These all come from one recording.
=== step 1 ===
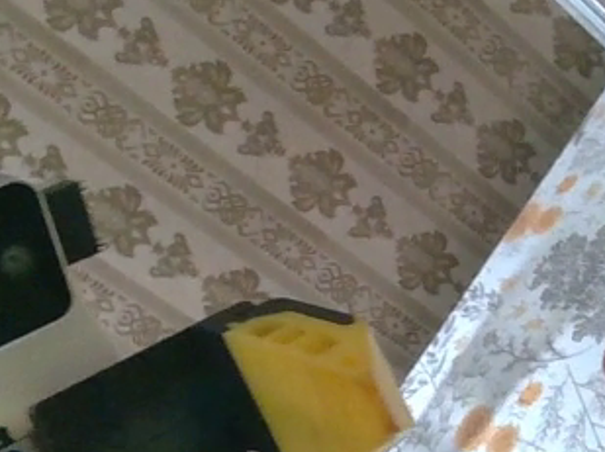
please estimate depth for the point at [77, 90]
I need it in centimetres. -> 69.8
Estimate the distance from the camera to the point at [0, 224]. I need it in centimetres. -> 20.2
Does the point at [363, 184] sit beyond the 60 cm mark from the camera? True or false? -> true
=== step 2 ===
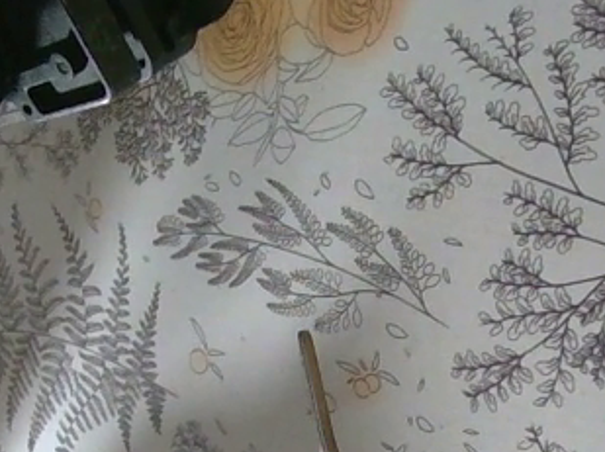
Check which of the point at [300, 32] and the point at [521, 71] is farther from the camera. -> point at [300, 32]
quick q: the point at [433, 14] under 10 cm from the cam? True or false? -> false
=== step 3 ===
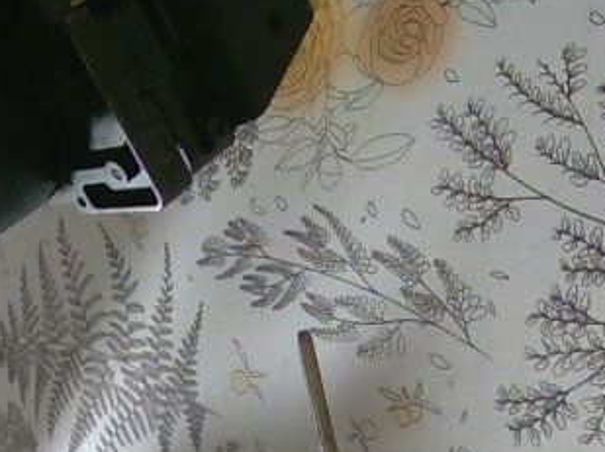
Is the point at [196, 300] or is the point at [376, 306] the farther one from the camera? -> point at [196, 300]
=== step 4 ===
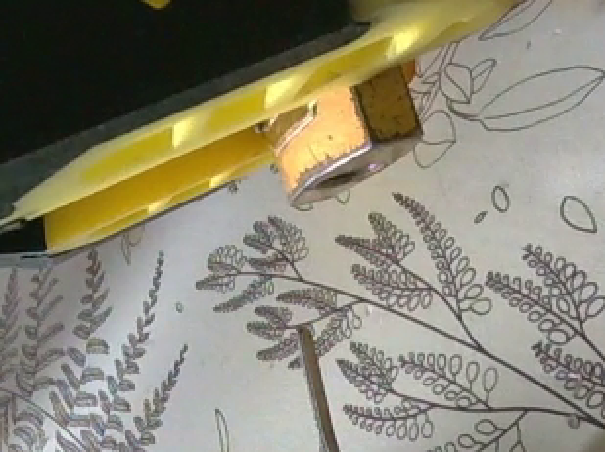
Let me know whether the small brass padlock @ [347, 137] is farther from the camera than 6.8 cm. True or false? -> true
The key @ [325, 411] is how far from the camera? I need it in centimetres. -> 11.8
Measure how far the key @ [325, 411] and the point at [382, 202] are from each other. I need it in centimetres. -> 3.6
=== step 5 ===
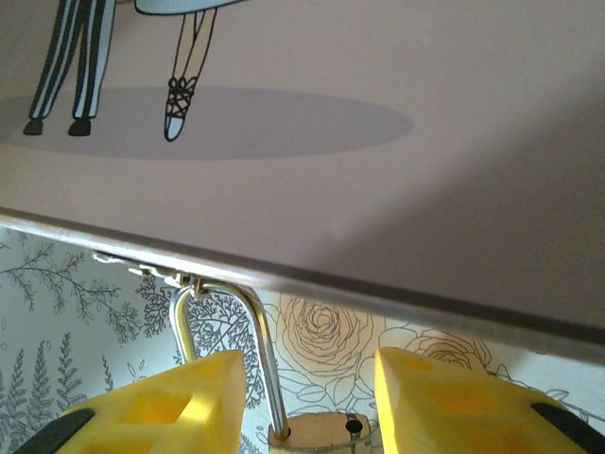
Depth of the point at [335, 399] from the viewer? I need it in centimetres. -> 12.6
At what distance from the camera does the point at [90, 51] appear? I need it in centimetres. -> 7.3
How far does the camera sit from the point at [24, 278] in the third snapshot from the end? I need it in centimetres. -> 33.9
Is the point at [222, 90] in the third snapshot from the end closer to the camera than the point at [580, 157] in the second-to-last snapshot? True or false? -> false
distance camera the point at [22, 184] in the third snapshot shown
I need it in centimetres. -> 16.7
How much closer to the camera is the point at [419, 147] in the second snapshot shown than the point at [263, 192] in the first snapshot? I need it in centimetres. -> 55.4
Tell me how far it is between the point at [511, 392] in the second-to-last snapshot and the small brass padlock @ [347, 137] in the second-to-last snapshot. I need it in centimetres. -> 4.0
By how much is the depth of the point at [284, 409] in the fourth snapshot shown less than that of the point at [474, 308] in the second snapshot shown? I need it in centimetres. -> 4.5
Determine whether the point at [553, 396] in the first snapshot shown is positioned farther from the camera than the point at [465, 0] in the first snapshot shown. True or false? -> false
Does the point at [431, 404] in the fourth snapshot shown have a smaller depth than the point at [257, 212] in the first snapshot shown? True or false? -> true
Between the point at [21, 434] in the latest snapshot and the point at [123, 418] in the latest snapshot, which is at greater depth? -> point at [21, 434] in the latest snapshot
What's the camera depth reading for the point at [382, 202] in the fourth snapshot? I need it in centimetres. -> 12.8
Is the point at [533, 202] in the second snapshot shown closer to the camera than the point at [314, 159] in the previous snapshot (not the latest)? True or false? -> false
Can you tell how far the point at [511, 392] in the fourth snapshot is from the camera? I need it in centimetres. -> 9.7
